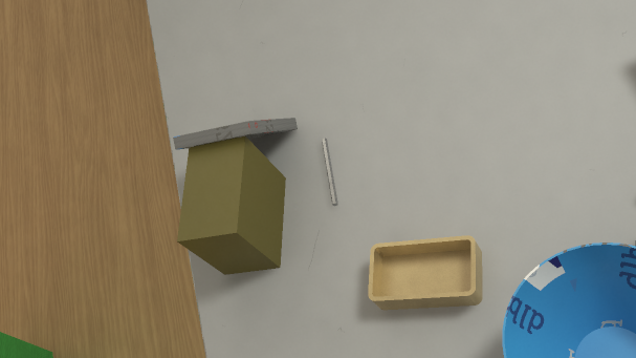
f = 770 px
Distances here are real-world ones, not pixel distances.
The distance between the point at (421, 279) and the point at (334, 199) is 3.9 inches.
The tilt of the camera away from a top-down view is 37 degrees.
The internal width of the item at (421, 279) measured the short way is 1.4 inches.
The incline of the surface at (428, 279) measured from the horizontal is 0 degrees.
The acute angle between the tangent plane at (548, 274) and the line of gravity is 24 degrees.
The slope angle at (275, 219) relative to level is 90 degrees.
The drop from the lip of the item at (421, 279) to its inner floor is 0.7 inches.
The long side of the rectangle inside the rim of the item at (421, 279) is 2.7 inches.
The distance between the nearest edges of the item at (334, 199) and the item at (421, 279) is 2.3 inches.
